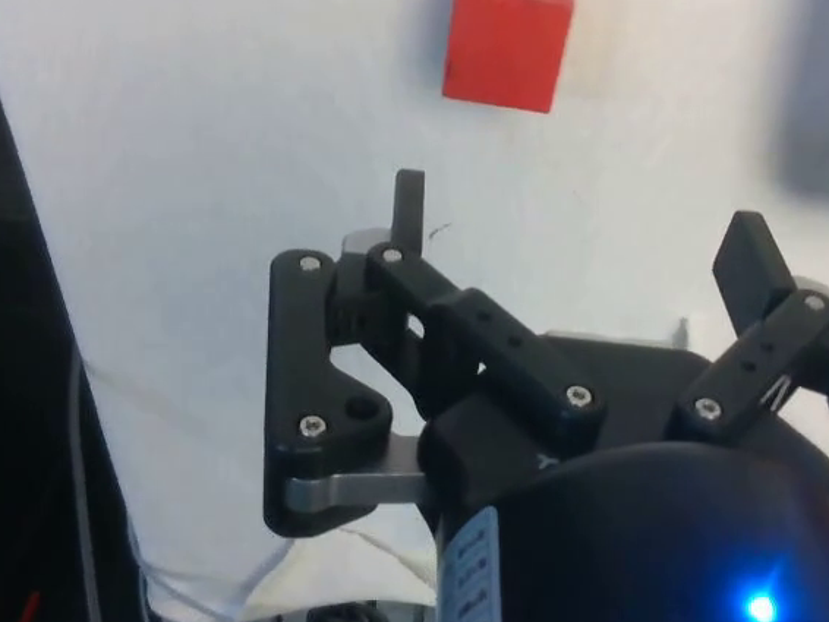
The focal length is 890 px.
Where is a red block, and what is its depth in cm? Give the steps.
Position in the image: (507, 40)
Endpoints: (450, 24), (566, 40)
Size in the image = sqrt((566 - 450)^2 + (40 - 24)^2) = 117 px
Real size: about 4.9 cm
Distance = focal length * real size / size in the image = 890 * 4.9 / 117 = 37.3 cm
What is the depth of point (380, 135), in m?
0.460
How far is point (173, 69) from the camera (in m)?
0.443
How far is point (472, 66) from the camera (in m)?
0.383
